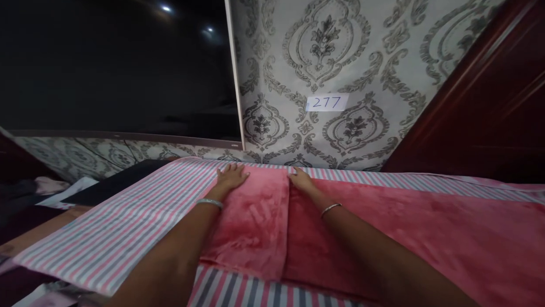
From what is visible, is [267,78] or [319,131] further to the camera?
[319,131]

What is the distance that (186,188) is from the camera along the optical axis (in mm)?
487

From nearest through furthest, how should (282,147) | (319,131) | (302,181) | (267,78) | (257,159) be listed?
(302,181) < (267,78) < (319,131) < (282,147) < (257,159)

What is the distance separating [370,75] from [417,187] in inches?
21.30

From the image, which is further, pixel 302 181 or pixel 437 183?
pixel 437 183

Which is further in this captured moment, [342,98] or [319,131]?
[319,131]

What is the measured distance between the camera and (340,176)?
59.4 cm

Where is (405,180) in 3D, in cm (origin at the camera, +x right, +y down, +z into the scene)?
(51.5, 14.0, 59.6)

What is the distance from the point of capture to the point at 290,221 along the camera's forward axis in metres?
0.373

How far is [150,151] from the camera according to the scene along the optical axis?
757mm

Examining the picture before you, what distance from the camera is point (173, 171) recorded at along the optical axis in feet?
1.930

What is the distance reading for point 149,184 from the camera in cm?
51.0

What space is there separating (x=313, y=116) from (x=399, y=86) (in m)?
0.256

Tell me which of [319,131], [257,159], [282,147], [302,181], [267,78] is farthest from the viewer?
[257,159]

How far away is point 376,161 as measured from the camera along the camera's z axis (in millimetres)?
651

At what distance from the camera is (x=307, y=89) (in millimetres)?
480

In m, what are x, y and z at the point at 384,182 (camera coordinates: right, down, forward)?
(0.427, 0.145, 0.579)

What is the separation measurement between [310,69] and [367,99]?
22.6cm

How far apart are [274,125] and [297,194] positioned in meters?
0.348

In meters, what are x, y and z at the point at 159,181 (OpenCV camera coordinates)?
(-0.449, 0.148, 0.524)

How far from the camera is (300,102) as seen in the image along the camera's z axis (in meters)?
0.510

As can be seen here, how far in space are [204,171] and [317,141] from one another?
20.23 inches

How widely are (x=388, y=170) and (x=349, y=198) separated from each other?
34.6cm
